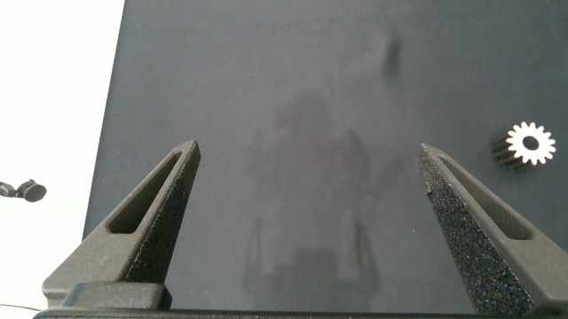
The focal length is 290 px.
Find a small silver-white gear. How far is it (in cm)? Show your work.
Location: (524, 150)
Edge pixels: (509, 131), (539, 163)
Apparent size = sqrt((539 - 509)**2 + (163 - 131)**2) = 44 px
Actual size ~ 3.9 cm
Depth = focal length * actual size / apparent size = 290 * 3.9 / 44 = 25.7 cm
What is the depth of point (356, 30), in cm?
35.6
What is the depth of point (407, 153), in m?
0.308
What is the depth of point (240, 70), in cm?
35.6
